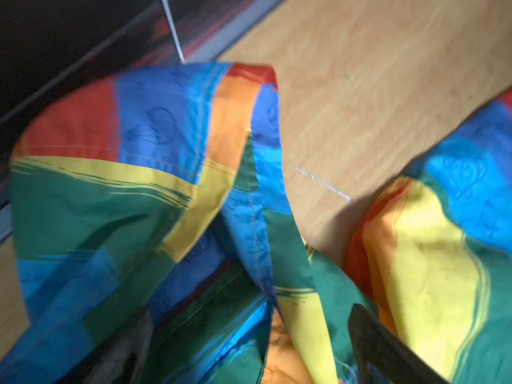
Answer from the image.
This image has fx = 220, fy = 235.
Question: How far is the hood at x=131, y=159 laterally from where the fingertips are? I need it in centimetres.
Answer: 6.3 cm to the left

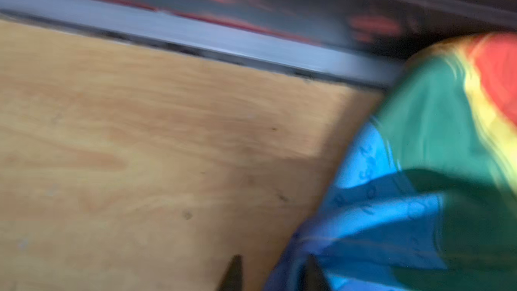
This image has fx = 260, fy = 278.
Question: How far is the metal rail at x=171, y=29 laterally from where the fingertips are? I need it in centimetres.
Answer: 5.9 cm to the left

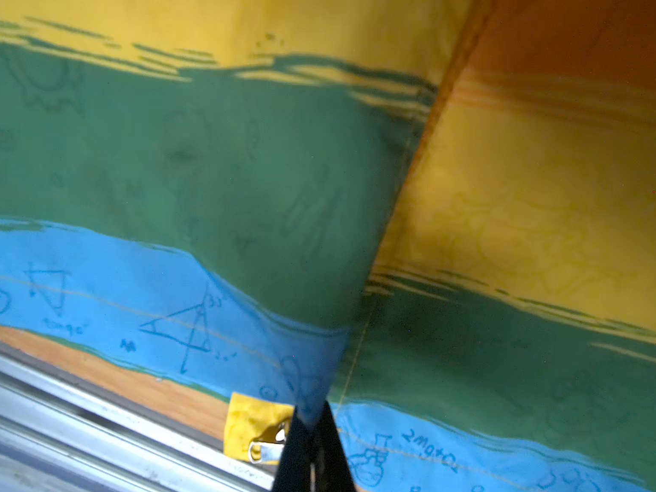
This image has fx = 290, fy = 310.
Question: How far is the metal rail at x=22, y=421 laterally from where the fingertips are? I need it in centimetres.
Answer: 14.0 cm to the left

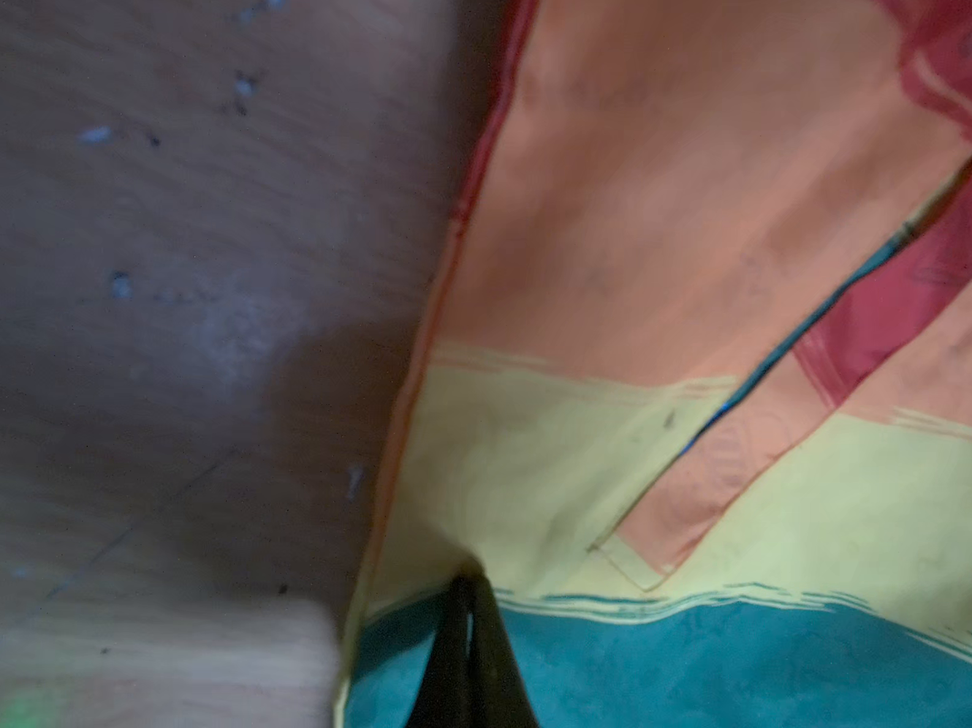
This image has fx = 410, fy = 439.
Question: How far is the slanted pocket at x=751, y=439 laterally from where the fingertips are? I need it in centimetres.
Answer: 6.7 cm to the right

